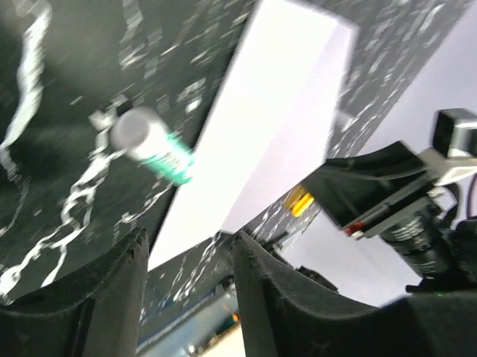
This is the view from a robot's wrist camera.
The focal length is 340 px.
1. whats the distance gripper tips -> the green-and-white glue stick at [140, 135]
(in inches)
1.8
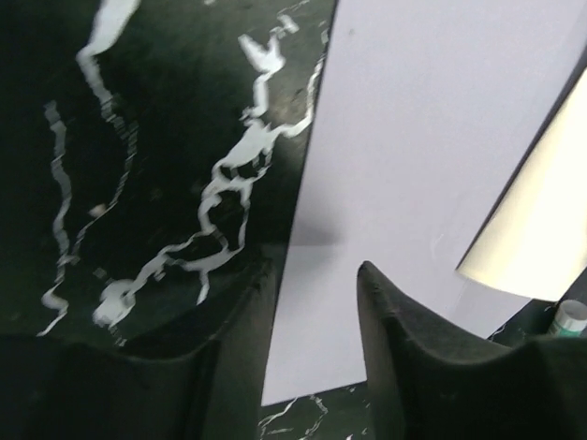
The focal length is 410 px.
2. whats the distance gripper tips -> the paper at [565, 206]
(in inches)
5.0
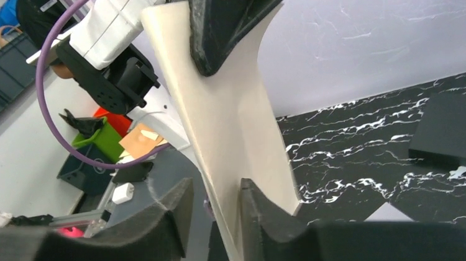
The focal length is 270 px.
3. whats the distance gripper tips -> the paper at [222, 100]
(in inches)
1.9
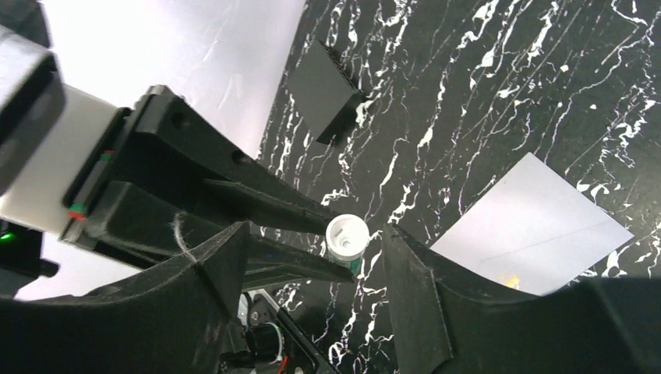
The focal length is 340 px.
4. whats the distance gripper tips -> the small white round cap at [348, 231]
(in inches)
0.7
